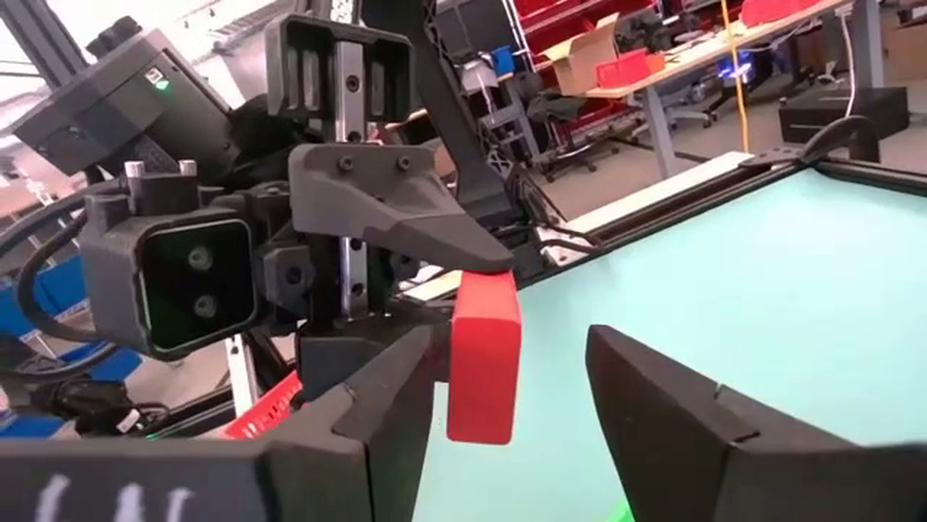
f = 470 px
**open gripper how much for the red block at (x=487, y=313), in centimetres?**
1.5cm

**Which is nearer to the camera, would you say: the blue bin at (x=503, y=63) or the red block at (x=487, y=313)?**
the red block

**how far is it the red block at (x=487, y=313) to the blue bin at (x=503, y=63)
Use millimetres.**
3754mm

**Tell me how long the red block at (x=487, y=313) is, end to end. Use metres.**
0.041m

